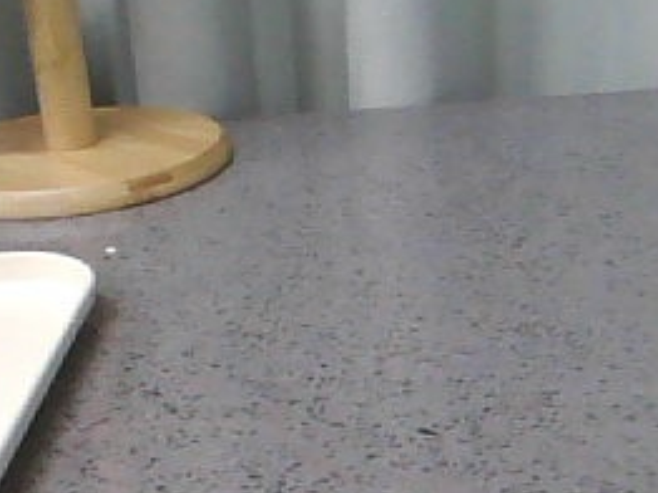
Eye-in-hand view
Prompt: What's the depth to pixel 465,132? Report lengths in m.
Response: 0.612 m

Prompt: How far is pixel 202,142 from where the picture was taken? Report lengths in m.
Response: 0.577 m

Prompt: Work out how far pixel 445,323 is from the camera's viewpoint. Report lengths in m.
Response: 0.403 m

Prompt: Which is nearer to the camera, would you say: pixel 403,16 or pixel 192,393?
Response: pixel 192,393

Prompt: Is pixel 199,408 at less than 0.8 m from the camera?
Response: yes

